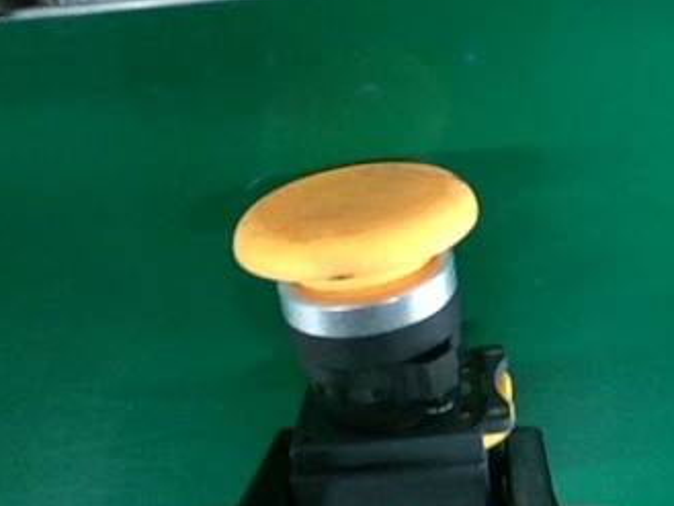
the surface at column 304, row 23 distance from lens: 13 cm
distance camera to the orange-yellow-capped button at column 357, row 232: 11 cm
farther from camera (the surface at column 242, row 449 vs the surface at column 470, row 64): the surface at column 242, row 449
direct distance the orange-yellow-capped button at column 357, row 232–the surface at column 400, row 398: 3 cm
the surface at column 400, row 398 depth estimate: 12 cm
